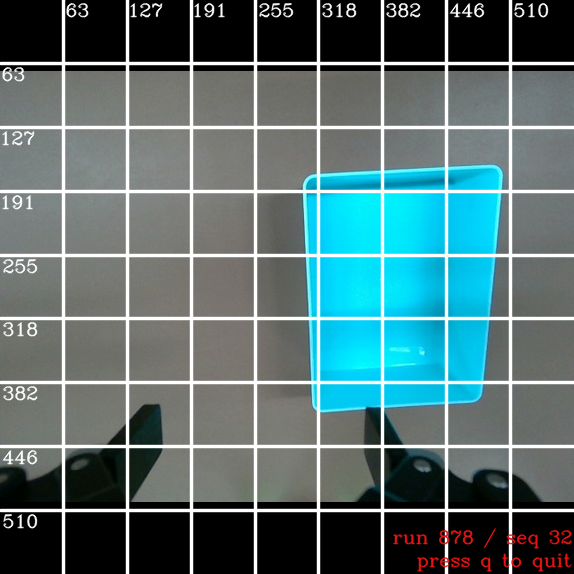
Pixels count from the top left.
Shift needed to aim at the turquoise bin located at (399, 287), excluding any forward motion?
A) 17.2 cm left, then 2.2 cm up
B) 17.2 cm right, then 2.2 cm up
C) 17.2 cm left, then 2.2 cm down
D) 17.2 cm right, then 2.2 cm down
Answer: B)
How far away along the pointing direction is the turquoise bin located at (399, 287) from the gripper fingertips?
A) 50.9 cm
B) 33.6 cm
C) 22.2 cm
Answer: B)
